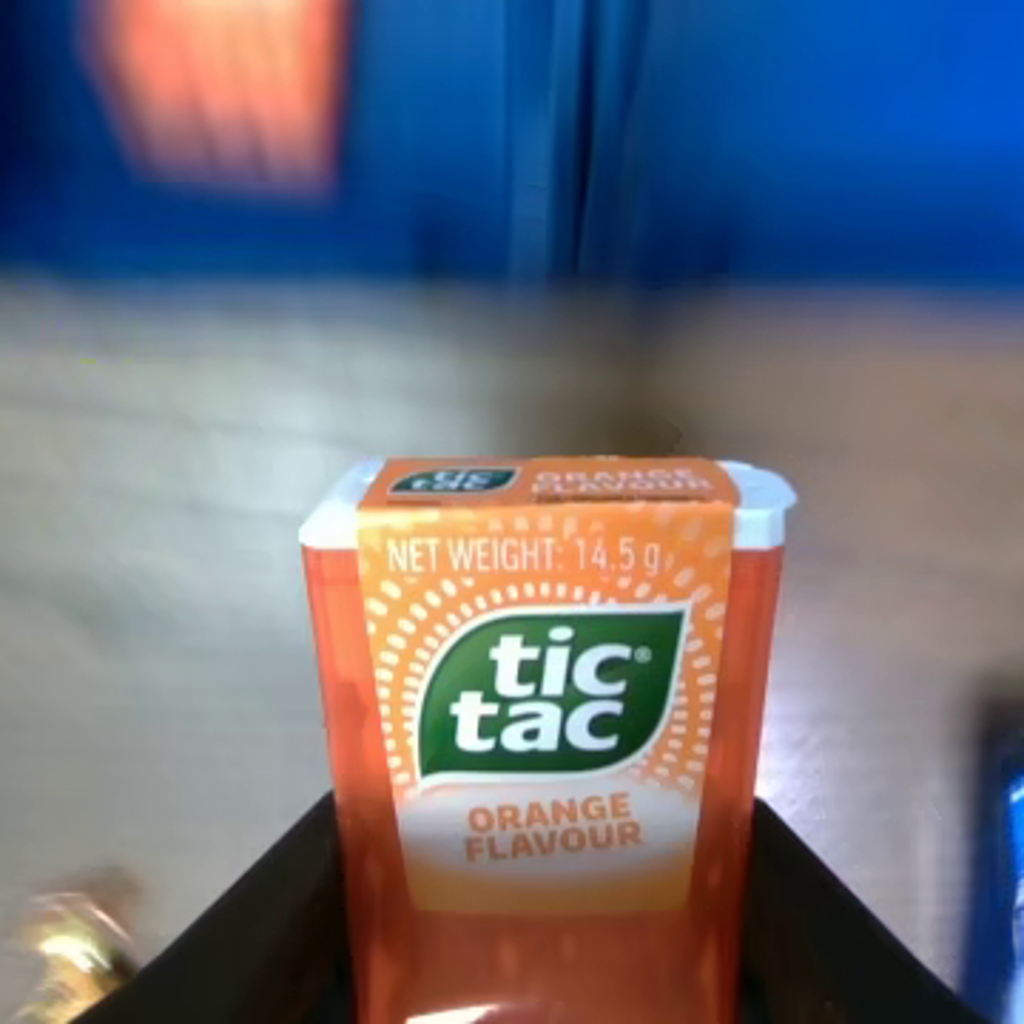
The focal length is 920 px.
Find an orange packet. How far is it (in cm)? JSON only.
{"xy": [541, 587], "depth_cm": 6.9}
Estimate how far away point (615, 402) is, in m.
0.169
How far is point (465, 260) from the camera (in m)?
0.167
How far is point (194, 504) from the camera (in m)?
0.170
